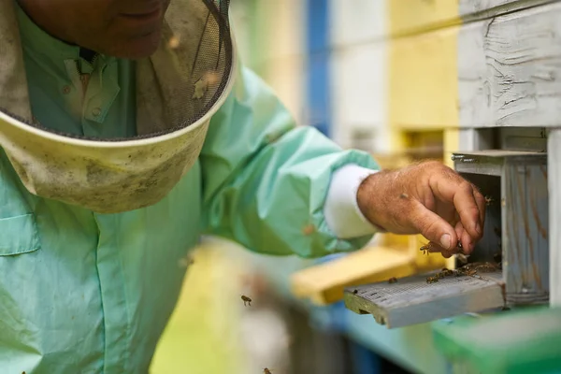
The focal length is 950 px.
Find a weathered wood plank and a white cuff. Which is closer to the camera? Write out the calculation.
Weathered wood plank: pixel (424, 298), depth: about 95.3 cm
White cuff: pixel (347, 203), depth: about 116.2 cm
Depths: 95.3 < 116.2
Closer to the camera: weathered wood plank
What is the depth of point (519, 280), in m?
0.99
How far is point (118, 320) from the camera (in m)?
1.13
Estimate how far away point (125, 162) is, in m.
0.99
